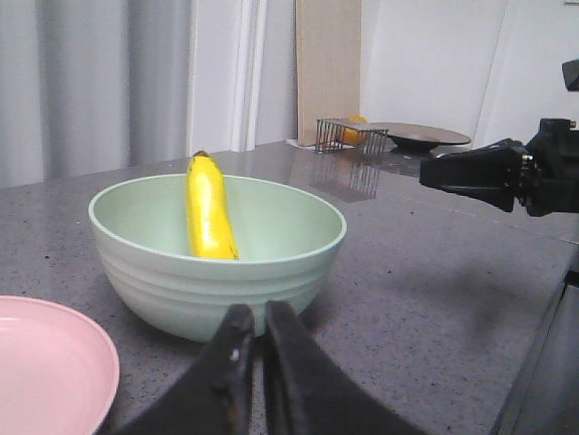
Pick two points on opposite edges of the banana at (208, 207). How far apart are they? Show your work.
True size: about 3.6 cm
Edge pixels: (186, 212), (226, 203)
Apparent size = sqrt((226 - 186)^2 + (212 - 203)^2) = 41 px
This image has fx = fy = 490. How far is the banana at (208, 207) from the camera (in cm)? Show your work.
Distance from the camera = focal length * true size / apparent size = 490 * 3.6 / 41 = 43.0 cm
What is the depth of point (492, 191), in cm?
38.7
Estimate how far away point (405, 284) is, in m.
0.538
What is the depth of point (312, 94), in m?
1.134
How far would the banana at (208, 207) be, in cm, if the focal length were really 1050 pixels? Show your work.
Distance from the camera = focal length * true size / apparent size = 1050 * 3.6 / 41 = 92.2 cm
